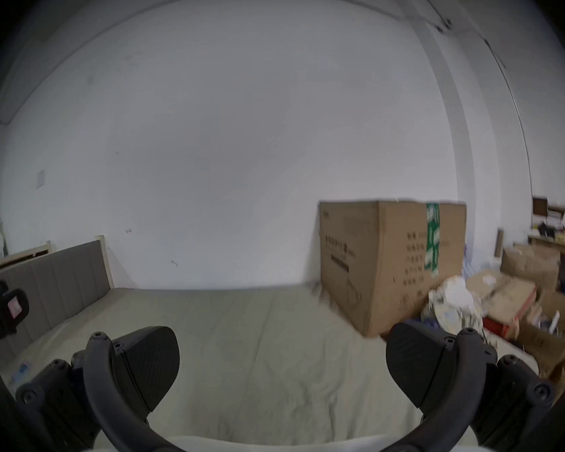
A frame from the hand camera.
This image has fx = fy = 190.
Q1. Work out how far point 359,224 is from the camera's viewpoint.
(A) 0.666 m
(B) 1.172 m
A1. A

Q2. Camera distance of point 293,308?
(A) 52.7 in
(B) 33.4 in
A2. B

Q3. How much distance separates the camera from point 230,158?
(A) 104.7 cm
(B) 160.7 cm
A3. A

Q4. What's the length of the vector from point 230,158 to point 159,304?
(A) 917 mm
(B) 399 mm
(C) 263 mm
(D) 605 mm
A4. A

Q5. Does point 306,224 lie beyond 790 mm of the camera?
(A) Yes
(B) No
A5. A

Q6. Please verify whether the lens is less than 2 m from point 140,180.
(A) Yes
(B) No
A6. A

